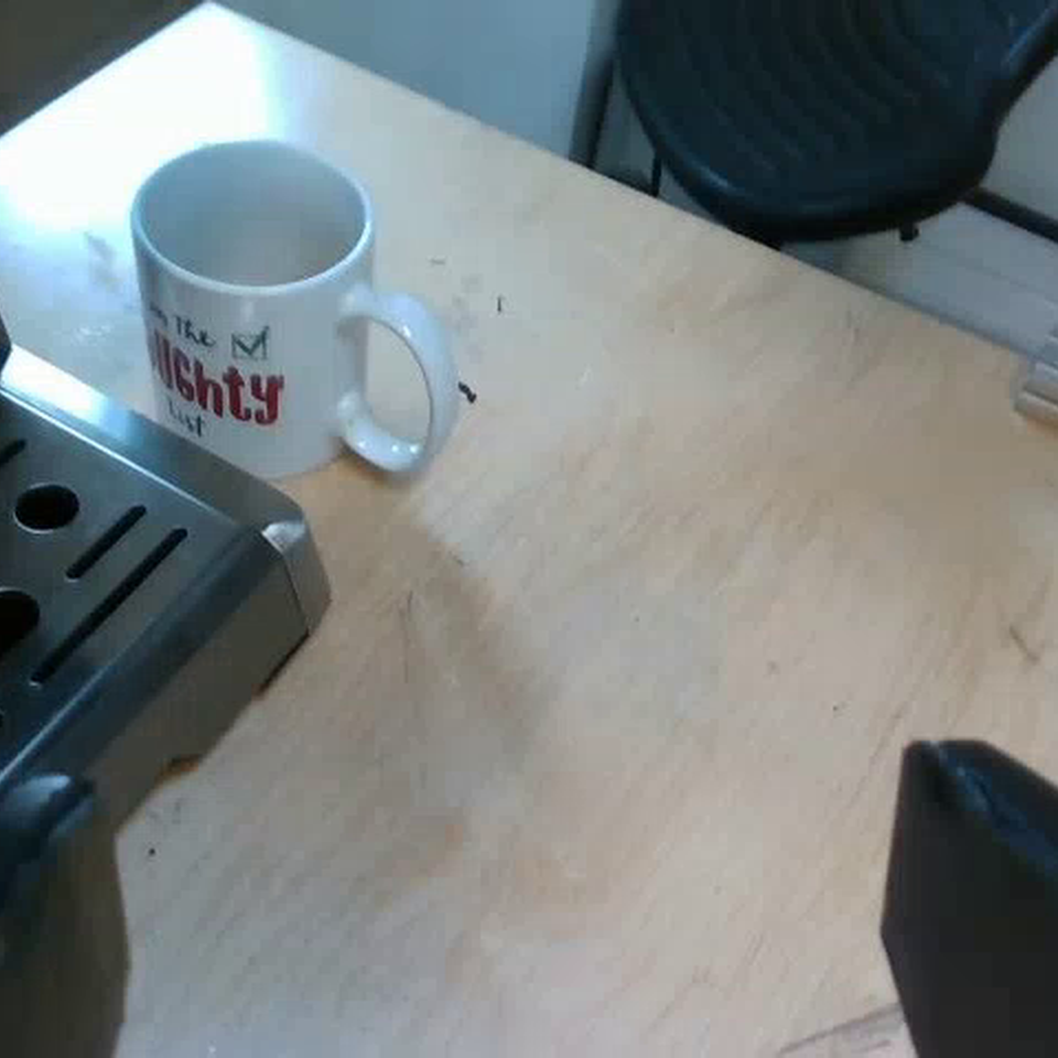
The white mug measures 9 cm across.
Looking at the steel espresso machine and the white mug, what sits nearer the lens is the steel espresso machine.
